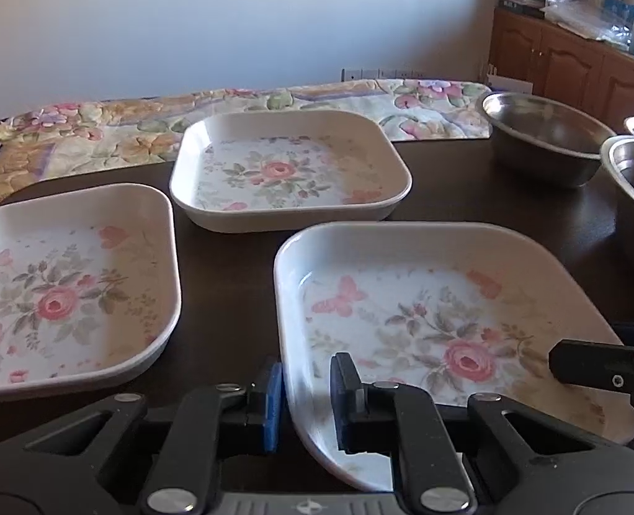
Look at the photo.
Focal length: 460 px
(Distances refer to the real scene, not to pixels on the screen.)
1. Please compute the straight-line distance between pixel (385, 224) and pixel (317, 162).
121 mm
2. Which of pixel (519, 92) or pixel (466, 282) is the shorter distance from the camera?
pixel (466, 282)
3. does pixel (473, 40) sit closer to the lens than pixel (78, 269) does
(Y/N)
N
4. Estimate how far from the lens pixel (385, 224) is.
221 mm
